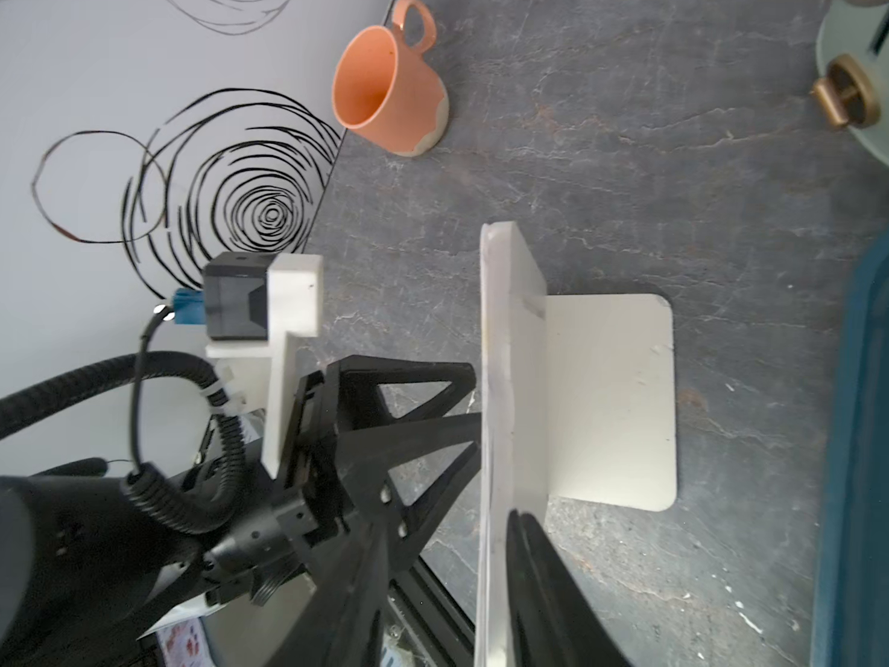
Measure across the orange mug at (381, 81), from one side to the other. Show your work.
True size: about 10.4 cm
Edge pixels: (332, 90), (435, 72)
Size in the image = sqrt((435 - 332)^2 + (90 - 72)^2) = 105 px
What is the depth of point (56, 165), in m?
0.409
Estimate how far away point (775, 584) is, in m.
0.256
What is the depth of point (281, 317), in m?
0.172
